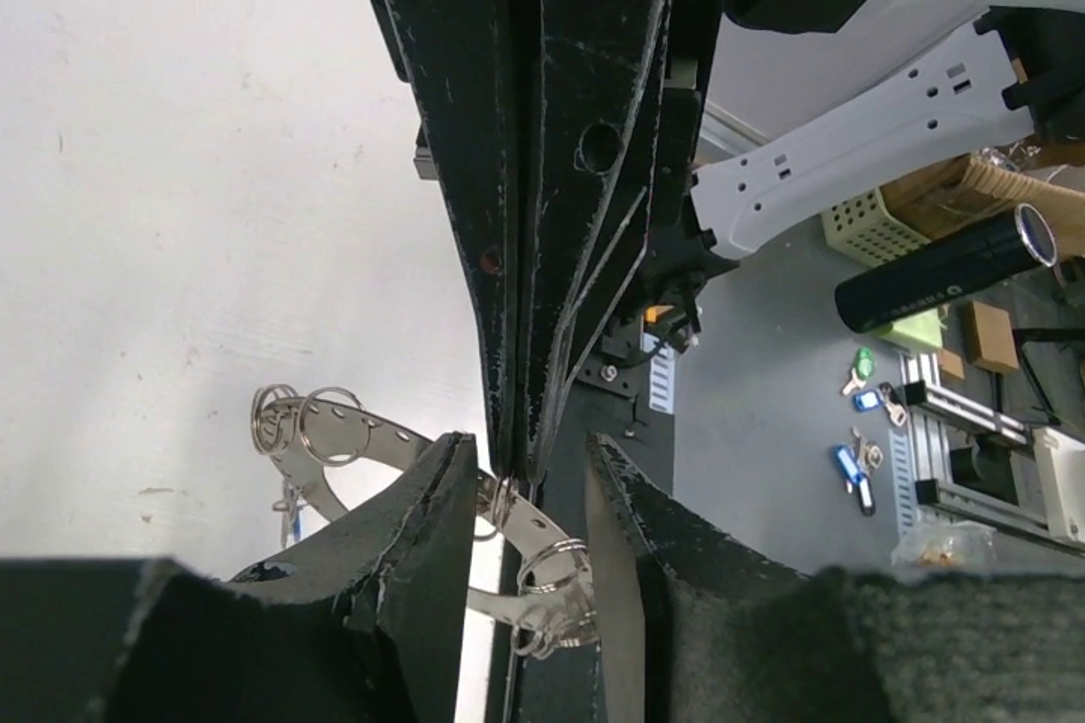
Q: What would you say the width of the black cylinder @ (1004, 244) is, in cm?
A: 6.4
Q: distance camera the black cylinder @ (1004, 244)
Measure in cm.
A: 64.5
